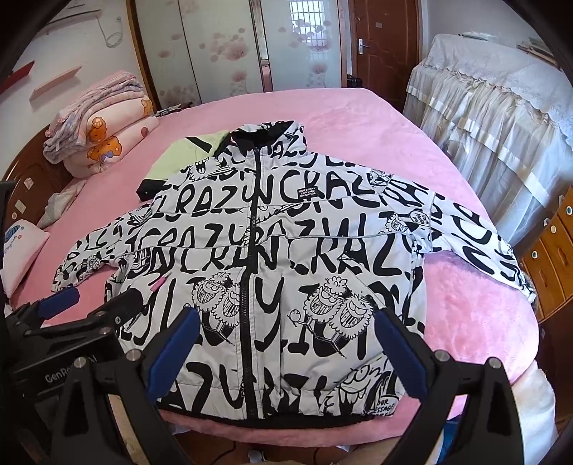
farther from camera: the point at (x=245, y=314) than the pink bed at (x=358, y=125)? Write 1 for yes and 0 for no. 0
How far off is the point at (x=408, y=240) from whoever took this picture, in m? Roughly 0.347 metres from the viewpoint.
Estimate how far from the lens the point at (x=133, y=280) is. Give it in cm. Its depth is about 35.3 centimetres.
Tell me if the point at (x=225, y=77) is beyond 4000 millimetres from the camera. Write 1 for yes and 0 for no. 0
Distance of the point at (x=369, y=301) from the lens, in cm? Maybe 28.0 centimetres.
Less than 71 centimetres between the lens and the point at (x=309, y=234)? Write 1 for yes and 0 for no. 1
